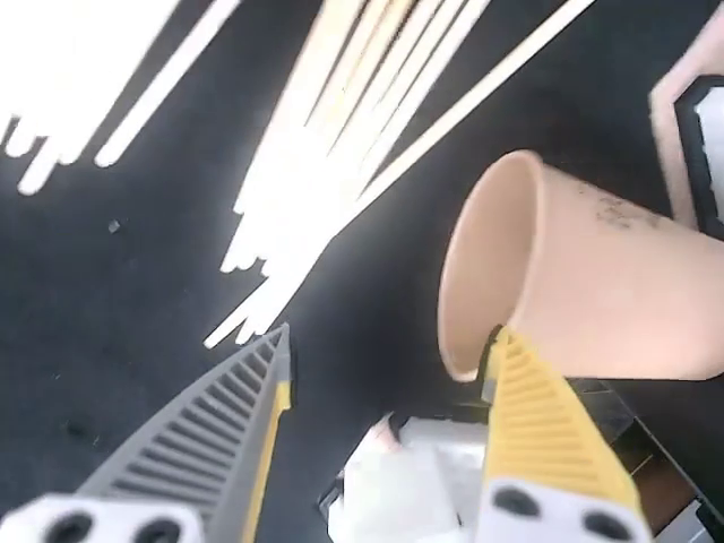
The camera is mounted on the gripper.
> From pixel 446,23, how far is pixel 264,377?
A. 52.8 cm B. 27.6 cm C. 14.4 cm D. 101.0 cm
C
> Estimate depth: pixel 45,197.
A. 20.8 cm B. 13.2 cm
A
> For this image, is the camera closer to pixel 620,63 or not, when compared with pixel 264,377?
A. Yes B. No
B
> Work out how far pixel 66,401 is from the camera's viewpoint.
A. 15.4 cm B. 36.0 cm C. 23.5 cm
C
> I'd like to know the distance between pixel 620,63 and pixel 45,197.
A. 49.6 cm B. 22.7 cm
B
